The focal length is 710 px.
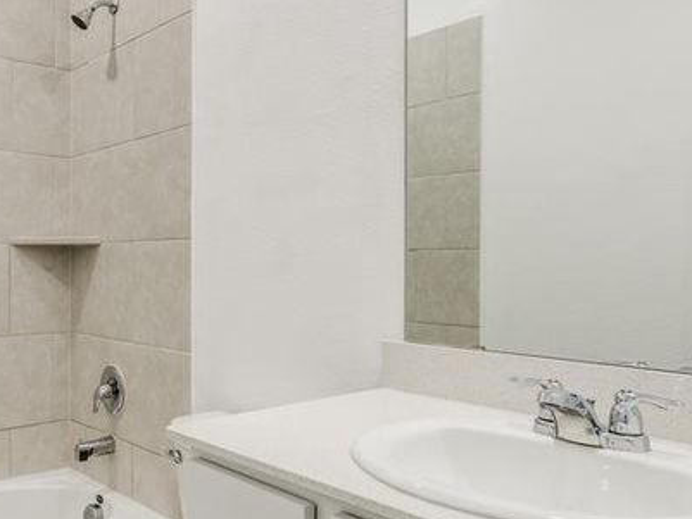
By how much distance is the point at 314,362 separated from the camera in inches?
65.9

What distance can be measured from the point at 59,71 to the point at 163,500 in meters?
1.58

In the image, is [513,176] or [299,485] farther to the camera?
[513,176]

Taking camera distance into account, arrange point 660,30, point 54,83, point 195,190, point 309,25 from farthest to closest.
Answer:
1. point 54,83
2. point 195,190
3. point 309,25
4. point 660,30

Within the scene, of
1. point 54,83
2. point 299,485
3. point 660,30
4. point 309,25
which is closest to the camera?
point 299,485

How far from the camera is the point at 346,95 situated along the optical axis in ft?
5.27

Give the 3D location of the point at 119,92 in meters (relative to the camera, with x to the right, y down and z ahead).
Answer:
(-0.76, -0.56, 2.29)

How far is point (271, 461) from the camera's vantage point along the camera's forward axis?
3.17ft

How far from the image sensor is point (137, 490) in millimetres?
2225

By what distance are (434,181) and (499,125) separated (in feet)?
0.53

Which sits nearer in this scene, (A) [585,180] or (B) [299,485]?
(B) [299,485]

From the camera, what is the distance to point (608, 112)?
4.18ft

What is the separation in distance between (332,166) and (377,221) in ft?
0.61

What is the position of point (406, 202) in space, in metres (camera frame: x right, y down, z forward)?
(0.11, -0.12, 1.50)

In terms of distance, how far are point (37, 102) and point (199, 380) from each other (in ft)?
4.07

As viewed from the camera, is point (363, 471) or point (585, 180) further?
point (585, 180)

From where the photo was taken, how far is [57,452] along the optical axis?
2502mm

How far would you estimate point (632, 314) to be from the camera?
4.03 feet

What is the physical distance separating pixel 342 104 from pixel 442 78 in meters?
0.25

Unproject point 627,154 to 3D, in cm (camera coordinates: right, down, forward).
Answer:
(44, -17, 125)

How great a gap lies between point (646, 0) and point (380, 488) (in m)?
0.88

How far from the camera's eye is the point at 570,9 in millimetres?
1318

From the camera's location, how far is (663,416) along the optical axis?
1164 millimetres
